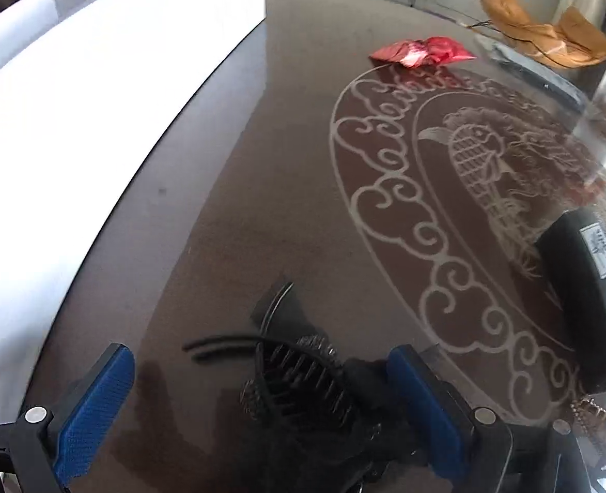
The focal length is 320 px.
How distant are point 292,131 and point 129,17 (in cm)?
11.9

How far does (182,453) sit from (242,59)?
0.933ft

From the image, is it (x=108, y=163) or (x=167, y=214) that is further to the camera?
(x=167, y=214)

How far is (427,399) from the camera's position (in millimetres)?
82

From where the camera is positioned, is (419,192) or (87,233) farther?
(419,192)

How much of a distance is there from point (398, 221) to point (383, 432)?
106 mm

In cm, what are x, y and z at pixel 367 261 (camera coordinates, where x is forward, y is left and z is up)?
(15.0, -3.1, -0.7)

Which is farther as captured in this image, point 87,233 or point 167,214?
point 167,214

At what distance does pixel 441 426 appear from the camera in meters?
0.07

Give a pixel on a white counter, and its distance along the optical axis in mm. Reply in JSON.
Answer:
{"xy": [33, 133], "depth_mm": 78}

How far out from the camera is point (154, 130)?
16.1 centimetres

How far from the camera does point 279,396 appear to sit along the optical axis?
106mm

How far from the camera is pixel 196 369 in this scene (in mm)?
118

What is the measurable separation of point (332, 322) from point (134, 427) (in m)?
0.10

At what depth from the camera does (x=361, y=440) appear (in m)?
0.09

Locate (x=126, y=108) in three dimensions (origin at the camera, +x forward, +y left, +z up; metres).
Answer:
(0.130, 0.085, 0.070)

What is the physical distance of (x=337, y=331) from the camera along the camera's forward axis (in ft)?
0.43

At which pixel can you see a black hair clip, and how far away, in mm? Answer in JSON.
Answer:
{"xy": [297, 391], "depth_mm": 106}

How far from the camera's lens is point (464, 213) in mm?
172
